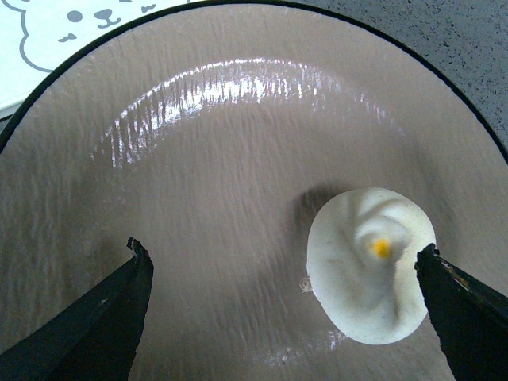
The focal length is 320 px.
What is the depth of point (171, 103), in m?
0.147
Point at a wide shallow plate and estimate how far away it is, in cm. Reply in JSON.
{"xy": [200, 135], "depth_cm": 15.0}
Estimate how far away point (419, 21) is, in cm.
23.5
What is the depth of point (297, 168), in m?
0.155
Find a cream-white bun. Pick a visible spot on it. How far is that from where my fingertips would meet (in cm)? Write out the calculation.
Where the fingertips would meet: pixel (281, 262), depth ~ 10.2 cm
Cream-white bun: pixel (367, 236), depth ~ 11.7 cm
Forward = object depth - fingertip depth = 11.7 - 10.2 = 1.5 cm
Right of the fingertips ~ 3.3 cm
Down from the fingertips ~ -0.6 cm
Total distance = sqrt(forward**2 + right**2 + down**2) = sqrt(1.5**2 + 3.3**2 + (-0.6)**2) = 3.7 cm
